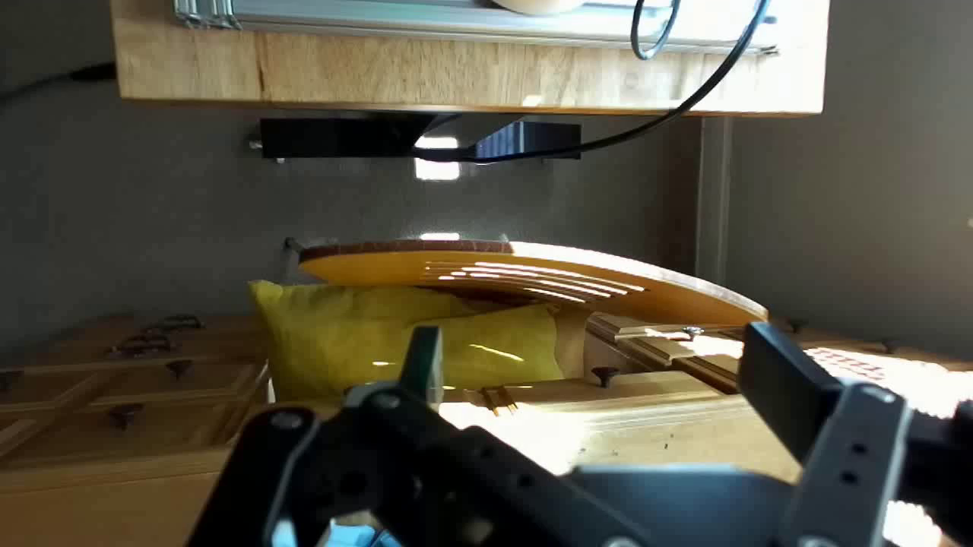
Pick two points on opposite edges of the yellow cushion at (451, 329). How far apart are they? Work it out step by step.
Actual span: about 37.0 cm
Edge pixels: (272, 340), (554, 323)
Span in the image = sqrt((554 - 272)^2 + (340 - 323)^2) = 283 px
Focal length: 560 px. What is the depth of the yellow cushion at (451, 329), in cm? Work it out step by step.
Distance from the camera = focal length * actual span / span in the image = 560 * 37.0 / 283 = 73.2 cm
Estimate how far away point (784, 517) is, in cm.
7.6
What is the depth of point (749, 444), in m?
0.552
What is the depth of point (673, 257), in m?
1.408
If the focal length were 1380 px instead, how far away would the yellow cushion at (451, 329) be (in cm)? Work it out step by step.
Distance from the camera = focal length * actual span / span in the image = 1380 * 37.0 / 283 = 180.4 cm
